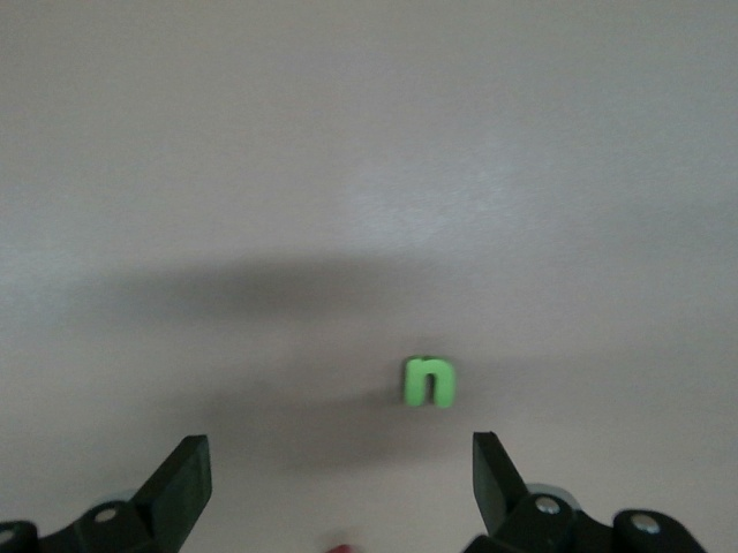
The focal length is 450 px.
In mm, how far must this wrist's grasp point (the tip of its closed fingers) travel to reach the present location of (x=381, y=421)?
69

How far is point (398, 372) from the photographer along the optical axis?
228mm

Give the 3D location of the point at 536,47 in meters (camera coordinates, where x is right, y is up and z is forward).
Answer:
(0.082, 0.114, 0.219)

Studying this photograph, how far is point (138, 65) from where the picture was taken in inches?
8.61

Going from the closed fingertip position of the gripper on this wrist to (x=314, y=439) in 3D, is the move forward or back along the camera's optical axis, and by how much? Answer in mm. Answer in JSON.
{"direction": "forward", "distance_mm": 66}

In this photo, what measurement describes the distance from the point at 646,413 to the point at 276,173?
22.7 centimetres

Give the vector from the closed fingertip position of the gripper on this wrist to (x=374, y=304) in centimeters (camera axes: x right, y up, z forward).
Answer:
(1.2, 4.6, 6.2)

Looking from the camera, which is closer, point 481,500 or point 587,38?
point 481,500

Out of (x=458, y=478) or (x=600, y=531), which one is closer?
(x=600, y=531)

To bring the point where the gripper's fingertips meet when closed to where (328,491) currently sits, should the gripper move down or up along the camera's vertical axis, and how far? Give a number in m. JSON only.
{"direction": "down", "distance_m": 0.051}

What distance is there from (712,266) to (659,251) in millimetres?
29

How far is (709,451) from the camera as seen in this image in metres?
0.23

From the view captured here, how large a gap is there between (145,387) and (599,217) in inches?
9.71

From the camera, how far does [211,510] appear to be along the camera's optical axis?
232 mm

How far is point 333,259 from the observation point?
22.4 cm

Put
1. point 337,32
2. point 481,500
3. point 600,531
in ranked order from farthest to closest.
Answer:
point 337,32 > point 481,500 > point 600,531

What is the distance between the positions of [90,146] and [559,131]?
0.23 meters

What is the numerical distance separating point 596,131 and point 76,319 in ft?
0.92

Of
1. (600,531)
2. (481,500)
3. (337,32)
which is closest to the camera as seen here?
(600,531)

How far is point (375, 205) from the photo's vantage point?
0.22 meters

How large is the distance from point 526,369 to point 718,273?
0.11 metres

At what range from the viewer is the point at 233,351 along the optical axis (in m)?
0.23

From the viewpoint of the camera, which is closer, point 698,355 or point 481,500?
point 481,500

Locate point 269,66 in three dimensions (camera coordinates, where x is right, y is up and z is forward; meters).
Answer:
(-0.050, 0.105, 0.219)

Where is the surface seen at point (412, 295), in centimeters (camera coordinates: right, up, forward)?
(2.1, -0.9, 22.6)

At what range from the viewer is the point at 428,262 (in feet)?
0.74

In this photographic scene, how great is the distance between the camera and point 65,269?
22.4 centimetres
